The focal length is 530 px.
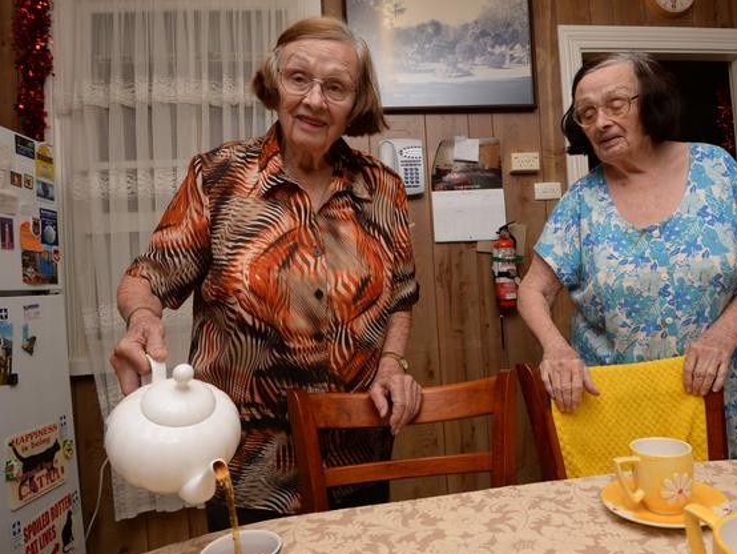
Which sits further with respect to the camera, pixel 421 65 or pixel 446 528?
pixel 421 65

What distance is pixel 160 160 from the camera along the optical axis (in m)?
2.30

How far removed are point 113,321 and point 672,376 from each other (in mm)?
2083

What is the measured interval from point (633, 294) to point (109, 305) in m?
2.00

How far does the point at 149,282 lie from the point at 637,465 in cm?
86

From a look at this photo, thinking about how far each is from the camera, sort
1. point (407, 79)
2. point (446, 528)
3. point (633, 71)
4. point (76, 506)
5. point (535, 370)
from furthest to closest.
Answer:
point (407, 79), point (76, 506), point (633, 71), point (535, 370), point (446, 528)

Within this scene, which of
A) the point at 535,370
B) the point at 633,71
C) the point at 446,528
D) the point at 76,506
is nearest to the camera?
the point at 446,528

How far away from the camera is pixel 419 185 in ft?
7.81

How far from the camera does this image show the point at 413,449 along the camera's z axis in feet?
8.04

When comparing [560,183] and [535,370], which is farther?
[560,183]

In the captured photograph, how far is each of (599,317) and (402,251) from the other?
539 mm

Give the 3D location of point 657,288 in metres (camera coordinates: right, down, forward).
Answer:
(0.69, 0.03, 1.26)

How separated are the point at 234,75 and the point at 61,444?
1.62 meters

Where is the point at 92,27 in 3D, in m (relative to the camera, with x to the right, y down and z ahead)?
(-1.20, -1.09, 2.30)

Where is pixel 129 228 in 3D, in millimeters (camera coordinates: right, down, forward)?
(-1022, -210, 2289)

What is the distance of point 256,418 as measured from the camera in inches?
42.3

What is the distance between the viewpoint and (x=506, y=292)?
2.37 meters

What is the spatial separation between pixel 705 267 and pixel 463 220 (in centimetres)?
126

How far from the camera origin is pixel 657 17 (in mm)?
2566

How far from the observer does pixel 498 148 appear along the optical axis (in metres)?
2.45

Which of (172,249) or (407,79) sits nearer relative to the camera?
(172,249)

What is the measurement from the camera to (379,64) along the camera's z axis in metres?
2.40

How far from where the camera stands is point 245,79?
7.64ft
